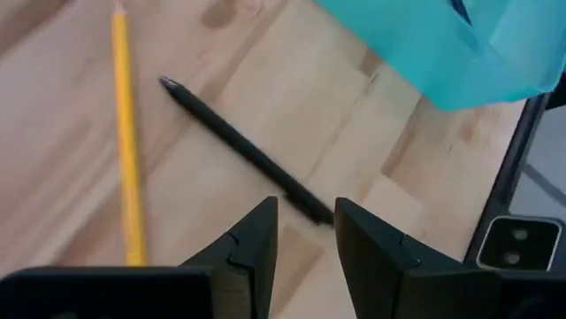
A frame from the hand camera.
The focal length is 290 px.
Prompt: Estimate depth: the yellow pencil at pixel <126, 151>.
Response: ~6.3 in.

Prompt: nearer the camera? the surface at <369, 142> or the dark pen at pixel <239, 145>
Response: The dark pen at pixel <239, 145>.

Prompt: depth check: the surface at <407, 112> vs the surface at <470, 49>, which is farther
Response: The surface at <407, 112>.

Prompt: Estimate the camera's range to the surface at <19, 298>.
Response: ~1.3 in.

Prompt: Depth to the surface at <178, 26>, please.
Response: ~7.2 in.

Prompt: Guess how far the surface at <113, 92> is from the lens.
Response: ~6.5 in.

